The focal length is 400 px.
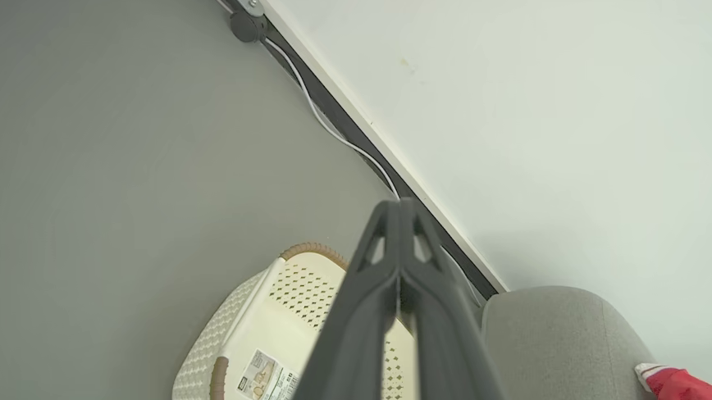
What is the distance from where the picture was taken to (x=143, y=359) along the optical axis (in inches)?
16.25

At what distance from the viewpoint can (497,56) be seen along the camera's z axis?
1.870ft

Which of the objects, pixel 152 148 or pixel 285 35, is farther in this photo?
pixel 285 35

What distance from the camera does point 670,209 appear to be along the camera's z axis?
2.069 ft

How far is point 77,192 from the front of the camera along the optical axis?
41.8 cm

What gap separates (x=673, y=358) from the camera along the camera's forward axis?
2.762ft

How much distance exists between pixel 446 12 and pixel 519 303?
1.607 feet

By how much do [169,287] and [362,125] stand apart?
410 mm

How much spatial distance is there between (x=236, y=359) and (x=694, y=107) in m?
0.69

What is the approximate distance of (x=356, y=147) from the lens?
74.8 centimetres

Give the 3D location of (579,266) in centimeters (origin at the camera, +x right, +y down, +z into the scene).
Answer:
(45.3, 13.6, 78.0)

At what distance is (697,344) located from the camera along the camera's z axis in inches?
31.03

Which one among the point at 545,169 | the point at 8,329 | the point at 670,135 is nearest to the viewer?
the point at 8,329

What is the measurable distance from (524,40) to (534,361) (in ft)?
1.54

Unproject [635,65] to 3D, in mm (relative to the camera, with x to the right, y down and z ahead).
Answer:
(383, -184, 512)

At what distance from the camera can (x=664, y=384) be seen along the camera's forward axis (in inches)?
19.41

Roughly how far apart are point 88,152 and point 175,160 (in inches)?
3.59

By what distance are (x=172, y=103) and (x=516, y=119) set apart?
1.650 feet

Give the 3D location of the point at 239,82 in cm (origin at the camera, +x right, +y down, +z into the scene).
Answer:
(-17.4, -17.7, 60.8)

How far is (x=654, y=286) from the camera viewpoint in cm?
74.0

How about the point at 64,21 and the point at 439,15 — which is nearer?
the point at 64,21

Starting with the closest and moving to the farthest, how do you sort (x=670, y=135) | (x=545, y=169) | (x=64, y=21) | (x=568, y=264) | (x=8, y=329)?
(x=8, y=329)
(x=64, y=21)
(x=670, y=135)
(x=545, y=169)
(x=568, y=264)

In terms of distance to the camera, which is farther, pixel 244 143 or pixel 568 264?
pixel 568 264
